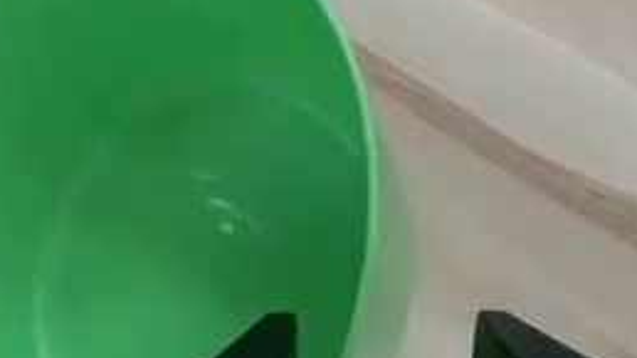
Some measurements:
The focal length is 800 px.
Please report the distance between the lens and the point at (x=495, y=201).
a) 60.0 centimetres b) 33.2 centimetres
b)
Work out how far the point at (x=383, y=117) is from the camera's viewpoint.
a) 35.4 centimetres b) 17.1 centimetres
a)
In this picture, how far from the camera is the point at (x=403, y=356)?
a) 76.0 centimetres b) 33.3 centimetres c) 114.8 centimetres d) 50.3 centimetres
b)
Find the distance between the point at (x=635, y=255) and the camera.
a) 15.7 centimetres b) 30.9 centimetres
b)
